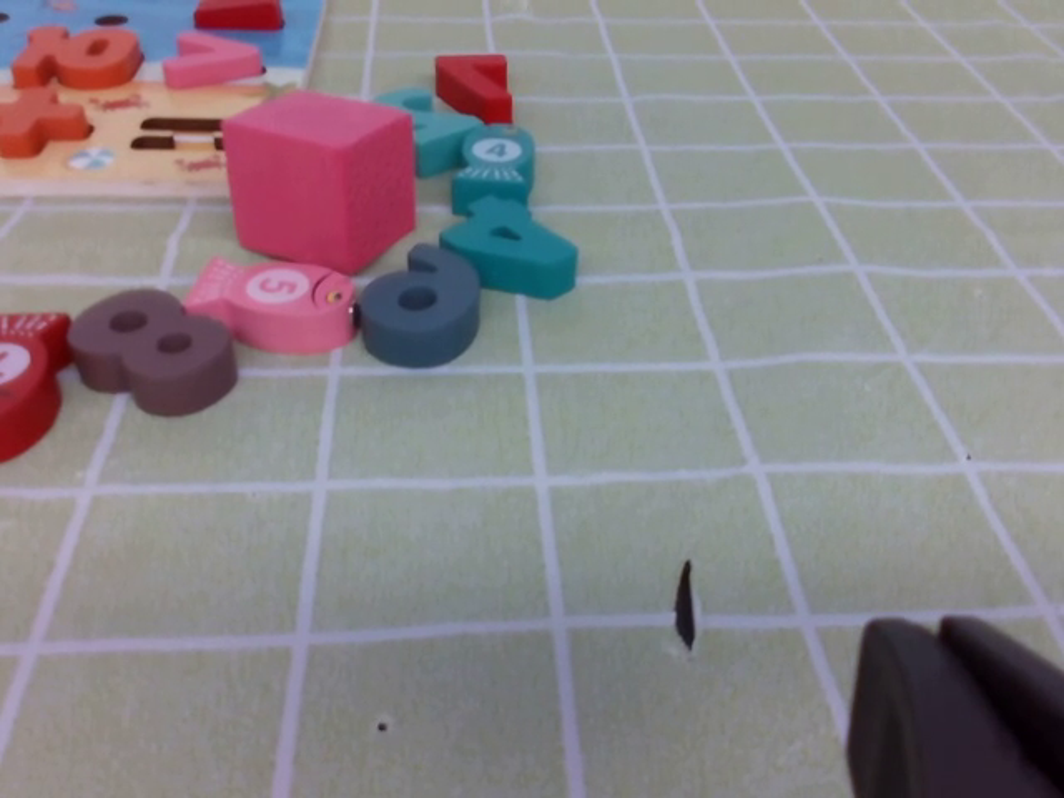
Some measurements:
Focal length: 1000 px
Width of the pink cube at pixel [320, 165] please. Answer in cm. 5.2 centimetres
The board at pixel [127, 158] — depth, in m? 0.324 metres
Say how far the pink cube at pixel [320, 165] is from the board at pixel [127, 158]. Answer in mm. 96 millimetres
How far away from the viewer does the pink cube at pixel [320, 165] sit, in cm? 26.5 centimetres
